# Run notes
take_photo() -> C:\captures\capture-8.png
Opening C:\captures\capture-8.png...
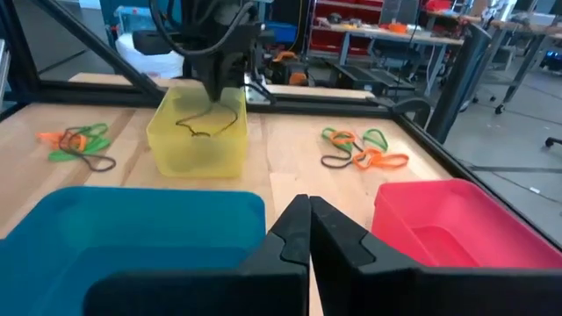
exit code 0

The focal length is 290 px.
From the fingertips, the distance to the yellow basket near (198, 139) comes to 26.9 cm.
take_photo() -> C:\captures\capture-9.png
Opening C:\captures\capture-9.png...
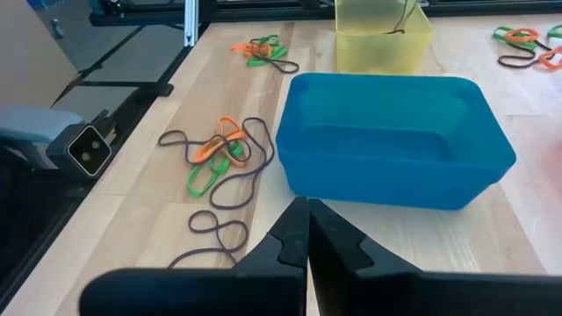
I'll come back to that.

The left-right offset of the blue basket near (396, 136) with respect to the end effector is 12.1 cm to the right.
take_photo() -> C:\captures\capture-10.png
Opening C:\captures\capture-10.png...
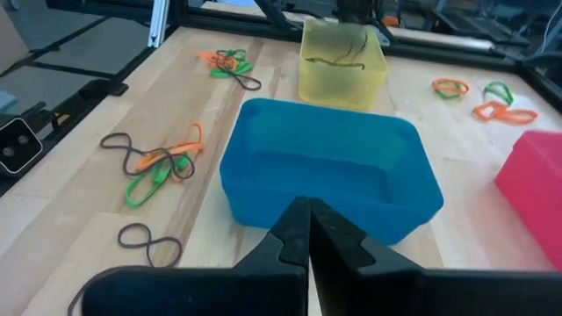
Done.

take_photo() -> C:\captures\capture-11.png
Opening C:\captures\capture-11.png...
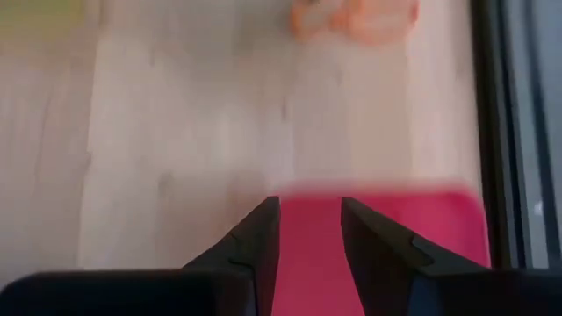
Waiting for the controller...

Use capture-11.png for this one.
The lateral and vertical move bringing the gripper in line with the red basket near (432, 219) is 9.1 cm to the right and 5.0 cm down.
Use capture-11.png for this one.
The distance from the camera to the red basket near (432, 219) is 19.2 cm.
